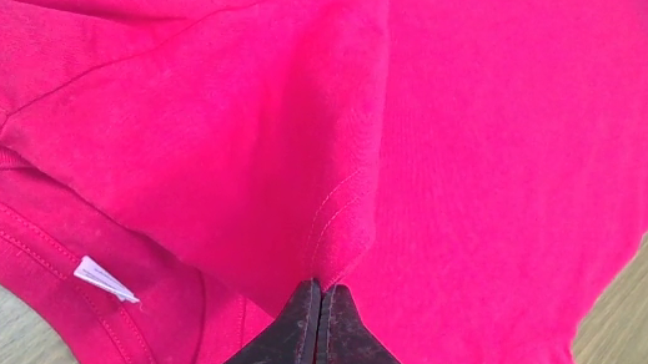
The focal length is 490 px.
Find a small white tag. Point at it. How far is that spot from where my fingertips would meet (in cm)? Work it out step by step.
Where the fingertips would meet: pixel (325, 290), depth ≈ 14.9 cm
Small white tag: pixel (89, 271), depth ≈ 20.1 cm
Forward = object depth − fingertip depth = 20.1 − 14.9 = 5.2 cm
Right of the fingertips ≈ -10.0 cm
Down from the fingertips ≈ -0.2 cm
Straight-line distance = √(forward² + right² + down²) = √(5.2² + (-10.0)² + (-0.2)²) = 11.3 cm
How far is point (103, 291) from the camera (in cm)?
20.7
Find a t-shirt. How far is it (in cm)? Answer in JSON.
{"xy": [445, 124], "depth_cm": 29.7}
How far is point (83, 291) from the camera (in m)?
0.204
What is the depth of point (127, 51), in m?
0.216
